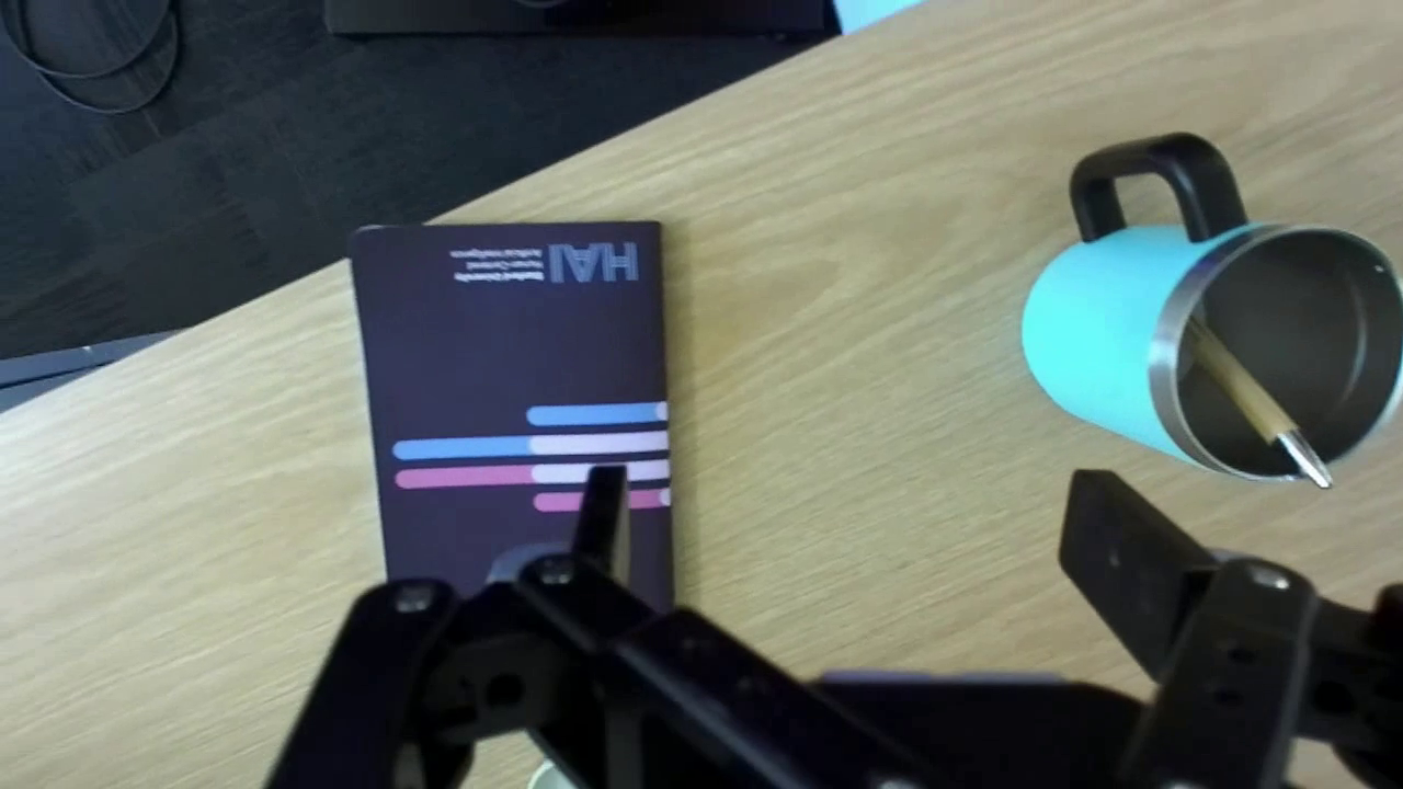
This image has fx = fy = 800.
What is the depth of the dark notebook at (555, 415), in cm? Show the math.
Physical span ~ 13.3 cm
Edges: (371, 423), (666, 411)
Apparent span = sqrt((666 - 371)**2 + (423 - 411)**2) = 295 px
Depth = focal length * physical span / apparent span = 800 * 13.3 / 295 = 36.1 cm
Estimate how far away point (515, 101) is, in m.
1.11
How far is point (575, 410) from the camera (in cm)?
37.0
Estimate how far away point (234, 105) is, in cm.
109.6
